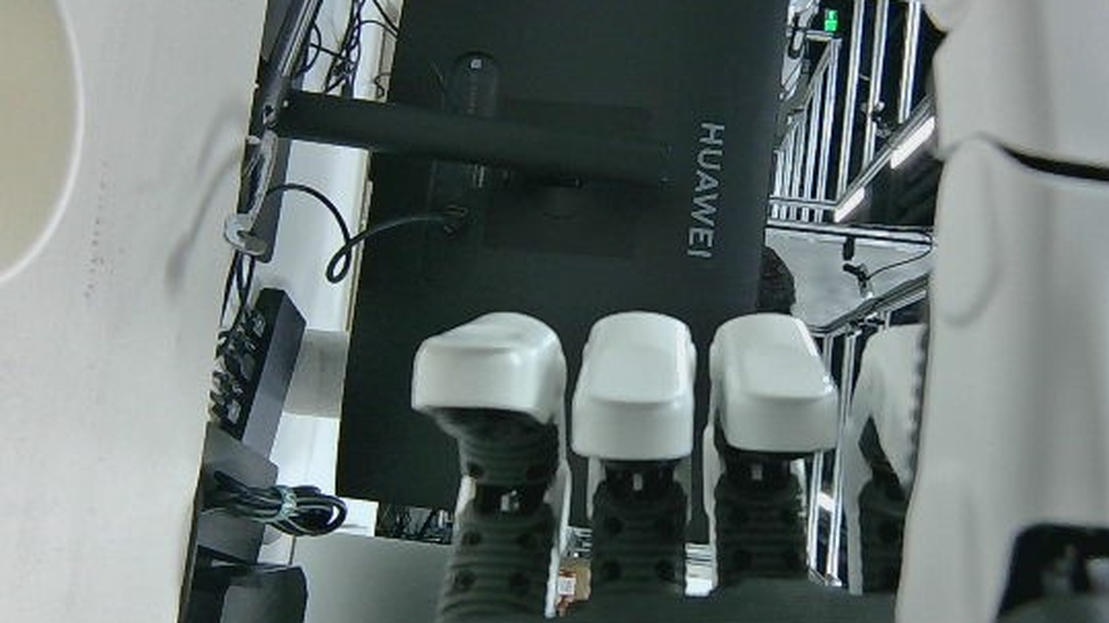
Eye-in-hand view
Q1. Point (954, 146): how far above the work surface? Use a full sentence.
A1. Measured up from the work surface, point (954, 146) is at 29.2 cm.

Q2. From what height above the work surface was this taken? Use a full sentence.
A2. The lens's height over the work surface is 27.0 cm.

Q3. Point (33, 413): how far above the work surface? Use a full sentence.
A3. Measured up from the work surface, point (33, 413) is at 0.0 cm.

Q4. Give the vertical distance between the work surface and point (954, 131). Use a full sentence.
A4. Relative to the work surface, the height of point (954, 131) is 29.2 cm.

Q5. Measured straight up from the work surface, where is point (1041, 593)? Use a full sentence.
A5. Measured up from the work surface, point (1041, 593) is at 30.1 cm.

